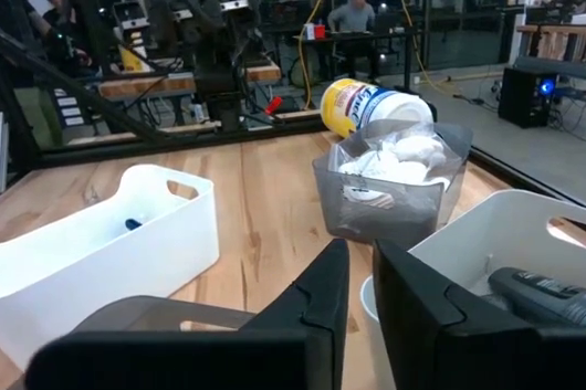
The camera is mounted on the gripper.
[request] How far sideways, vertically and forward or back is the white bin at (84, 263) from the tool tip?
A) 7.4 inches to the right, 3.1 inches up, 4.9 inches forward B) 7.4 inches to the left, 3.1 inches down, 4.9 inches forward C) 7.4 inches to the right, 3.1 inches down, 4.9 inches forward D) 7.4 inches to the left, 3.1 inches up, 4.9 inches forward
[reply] B) 7.4 inches to the left, 3.1 inches down, 4.9 inches forward
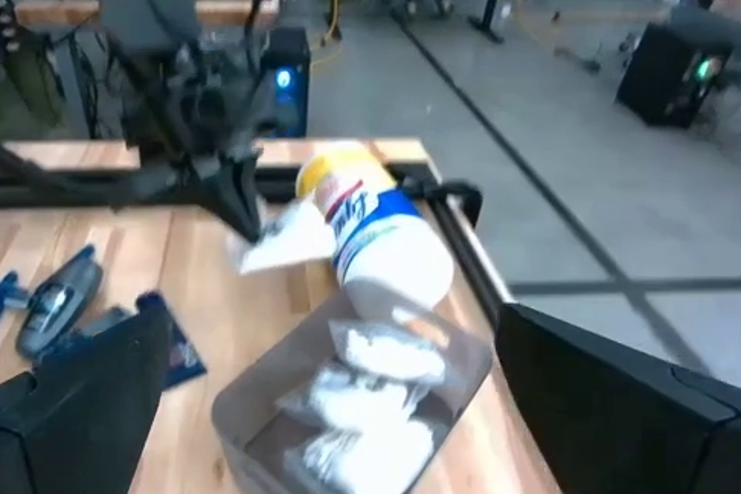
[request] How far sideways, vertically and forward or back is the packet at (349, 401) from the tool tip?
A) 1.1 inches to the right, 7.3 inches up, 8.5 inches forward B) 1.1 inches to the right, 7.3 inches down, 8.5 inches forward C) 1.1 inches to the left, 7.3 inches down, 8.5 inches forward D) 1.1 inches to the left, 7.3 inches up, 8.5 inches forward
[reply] B) 1.1 inches to the right, 7.3 inches down, 8.5 inches forward
